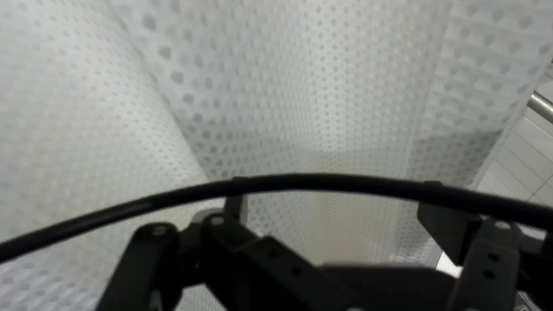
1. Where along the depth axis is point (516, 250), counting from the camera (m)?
0.096 metres or so.
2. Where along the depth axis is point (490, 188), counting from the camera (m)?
1.310 metres or so.
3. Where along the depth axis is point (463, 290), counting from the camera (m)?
0.075 metres or so.
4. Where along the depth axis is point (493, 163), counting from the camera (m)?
1.223 metres or so.
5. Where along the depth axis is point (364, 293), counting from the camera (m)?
0.083 metres or so.
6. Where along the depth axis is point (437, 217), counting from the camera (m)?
0.144 metres or so.
